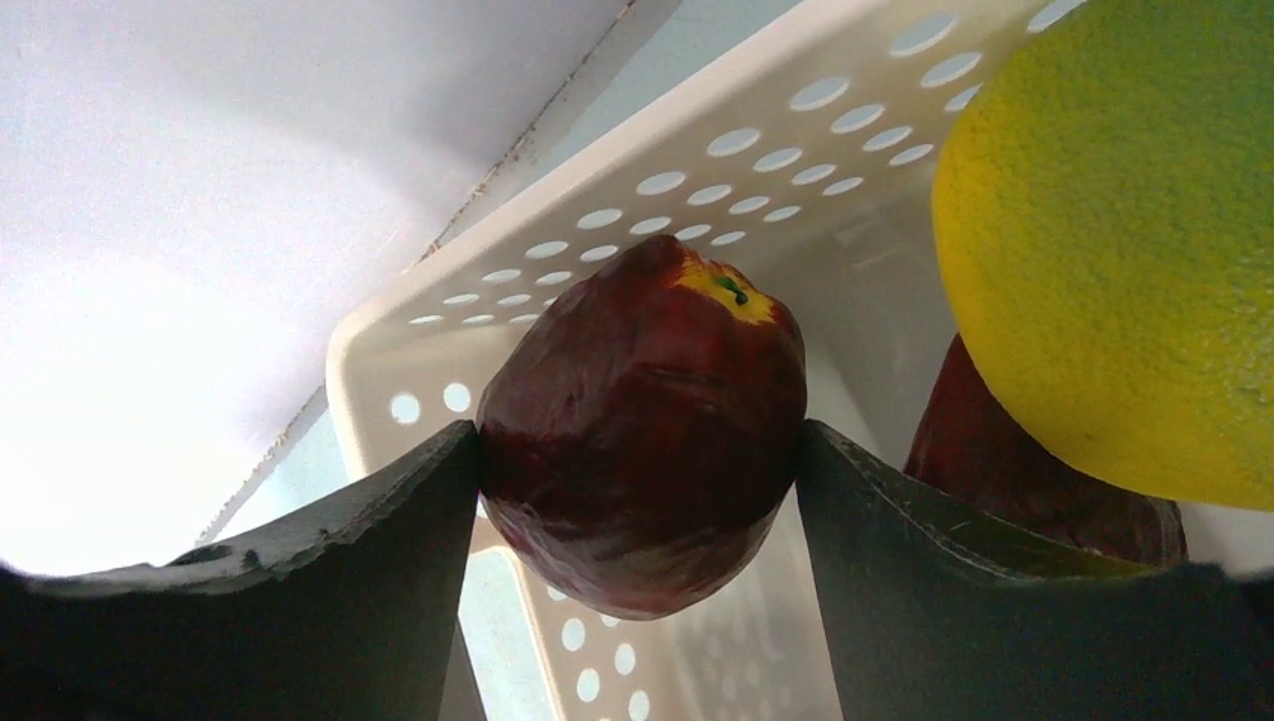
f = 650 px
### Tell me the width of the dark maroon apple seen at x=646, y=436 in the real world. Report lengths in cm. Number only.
6.1

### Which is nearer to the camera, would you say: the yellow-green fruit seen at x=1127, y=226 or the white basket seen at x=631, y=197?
yellow-green fruit

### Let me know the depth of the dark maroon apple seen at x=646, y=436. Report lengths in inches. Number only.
4.3

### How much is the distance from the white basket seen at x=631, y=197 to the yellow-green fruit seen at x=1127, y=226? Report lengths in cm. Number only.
7.6

